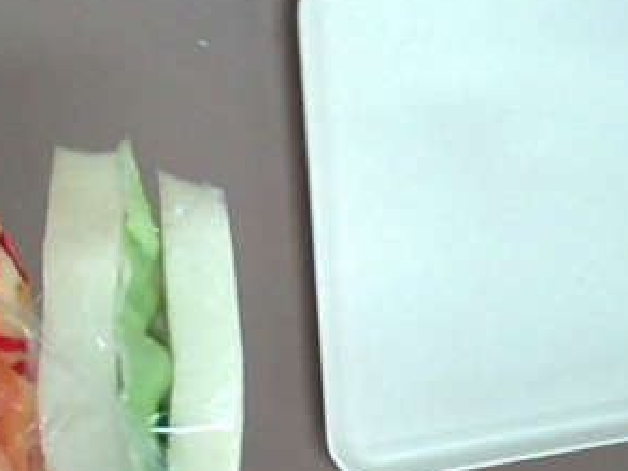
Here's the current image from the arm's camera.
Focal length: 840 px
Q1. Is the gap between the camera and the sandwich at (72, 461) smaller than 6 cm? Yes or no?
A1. No

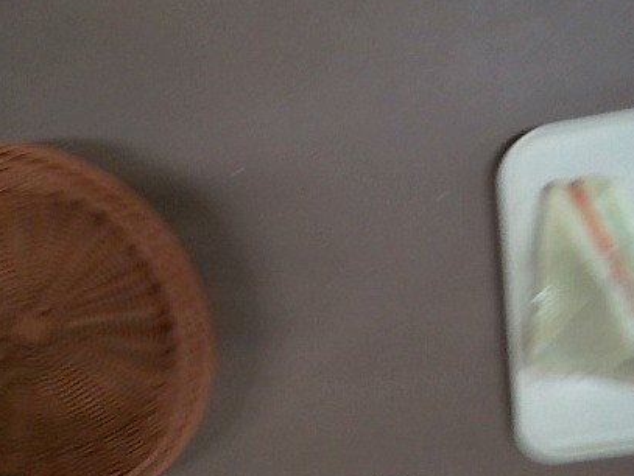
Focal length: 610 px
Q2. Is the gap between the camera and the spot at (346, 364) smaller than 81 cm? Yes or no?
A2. Yes

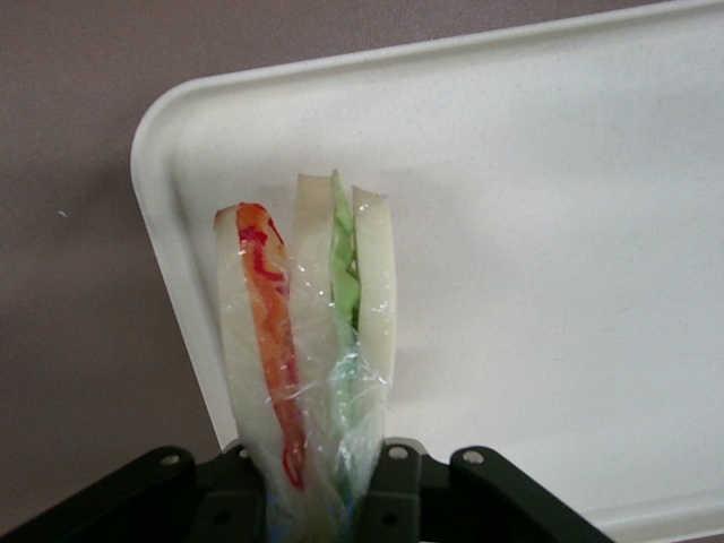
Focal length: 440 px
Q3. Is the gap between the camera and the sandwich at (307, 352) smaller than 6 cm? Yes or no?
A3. No

